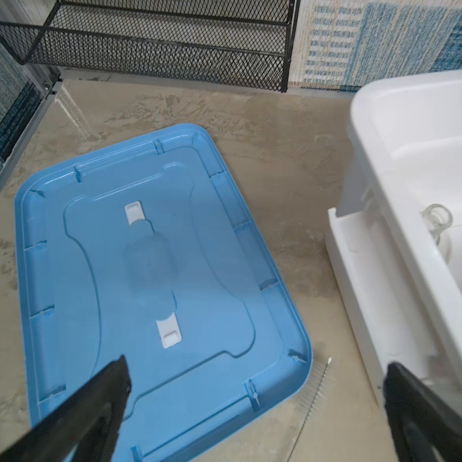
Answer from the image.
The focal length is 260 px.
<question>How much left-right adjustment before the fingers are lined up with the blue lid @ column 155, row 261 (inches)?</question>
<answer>Close to 4.2 inches to the left.</answer>
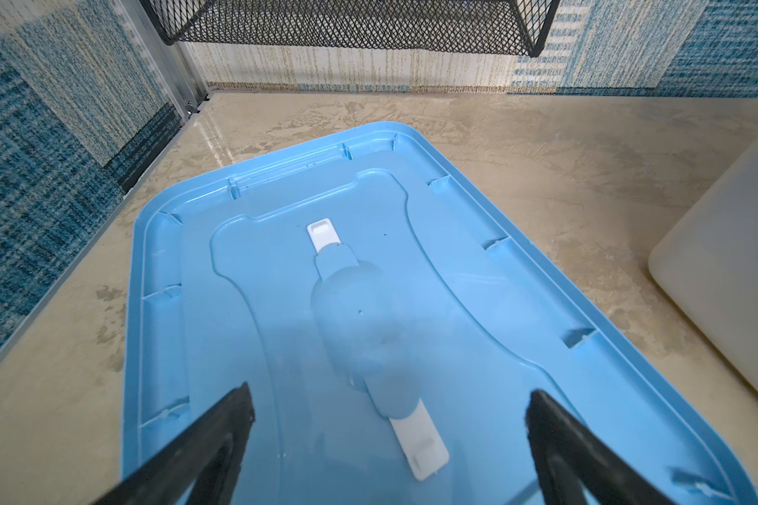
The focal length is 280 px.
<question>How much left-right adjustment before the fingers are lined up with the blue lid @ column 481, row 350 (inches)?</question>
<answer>Close to 2.2 inches to the right.</answer>
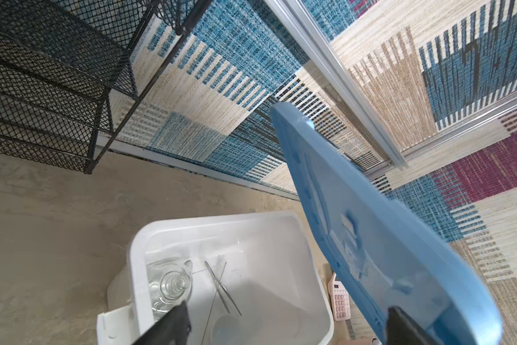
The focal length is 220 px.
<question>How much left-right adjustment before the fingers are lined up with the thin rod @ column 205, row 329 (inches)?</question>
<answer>Close to 5.7 inches to the left.</answer>
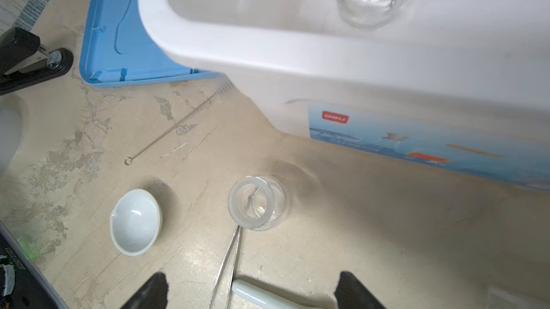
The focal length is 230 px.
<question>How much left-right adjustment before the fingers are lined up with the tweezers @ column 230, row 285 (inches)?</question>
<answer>Close to 0.8 inches to the left.</answer>
